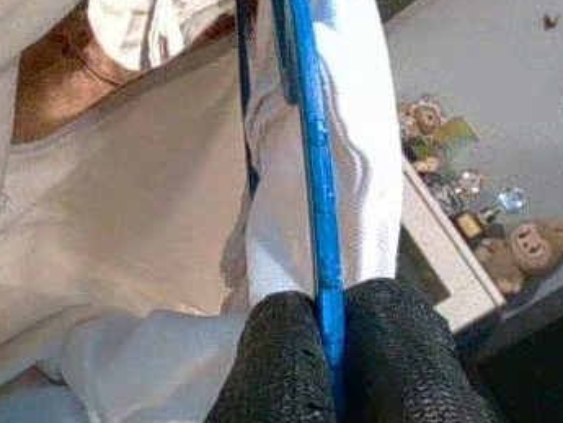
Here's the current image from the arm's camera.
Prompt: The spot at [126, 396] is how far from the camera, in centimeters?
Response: 21.9 centimeters

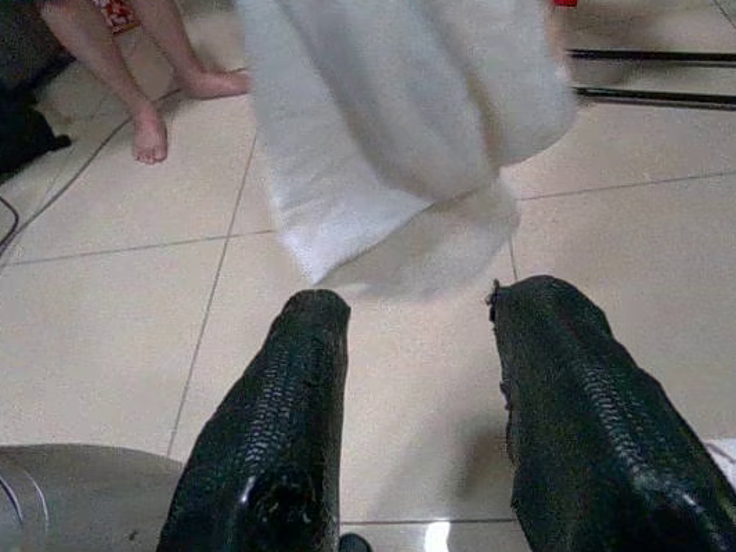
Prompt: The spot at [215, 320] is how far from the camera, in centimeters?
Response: 96.8 centimeters

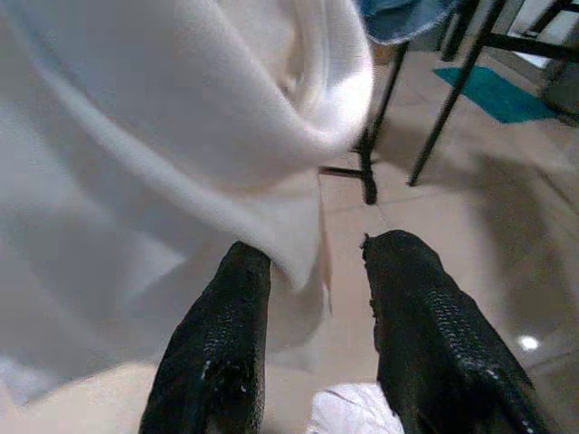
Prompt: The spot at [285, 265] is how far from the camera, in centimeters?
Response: 8.8 centimeters

